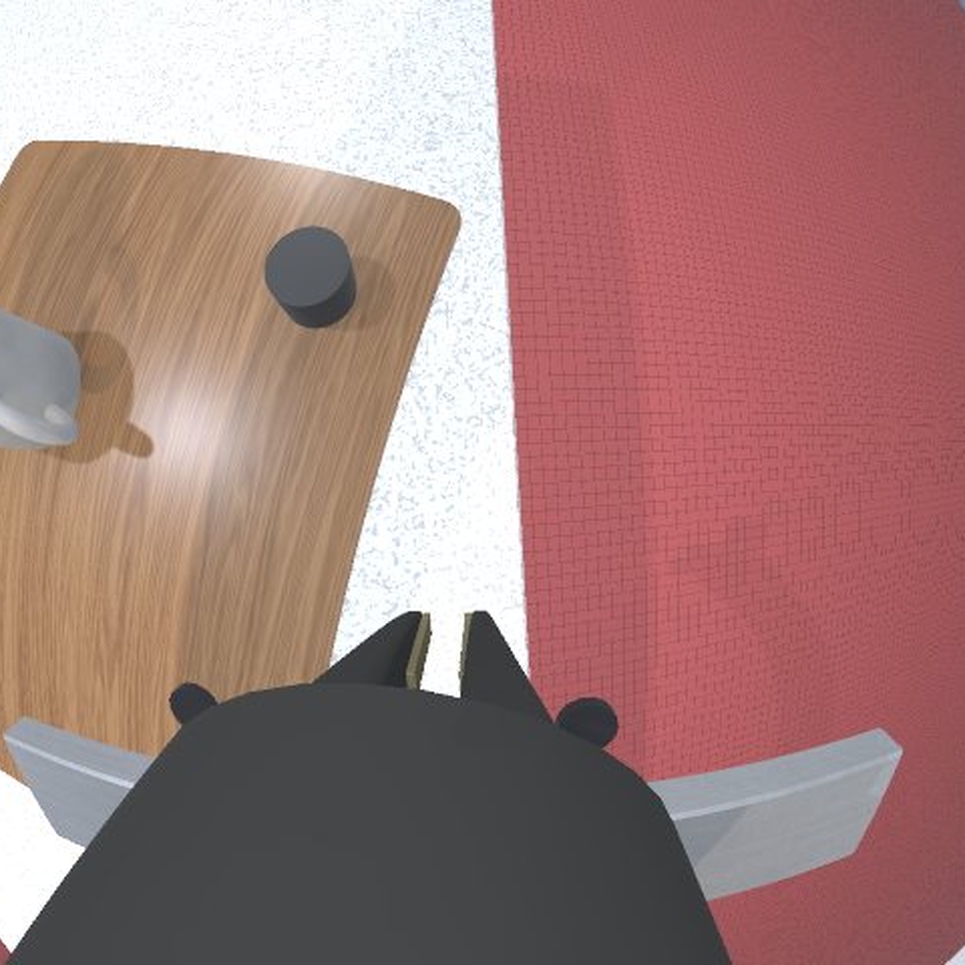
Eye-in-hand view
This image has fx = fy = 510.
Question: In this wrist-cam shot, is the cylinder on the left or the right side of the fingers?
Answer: left

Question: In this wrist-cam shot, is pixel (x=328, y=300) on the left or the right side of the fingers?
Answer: left

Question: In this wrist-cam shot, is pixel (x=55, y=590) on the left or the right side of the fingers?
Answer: left

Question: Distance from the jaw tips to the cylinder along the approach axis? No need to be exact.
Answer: 5 inches

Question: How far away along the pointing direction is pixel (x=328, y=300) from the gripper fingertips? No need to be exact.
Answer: 5 inches

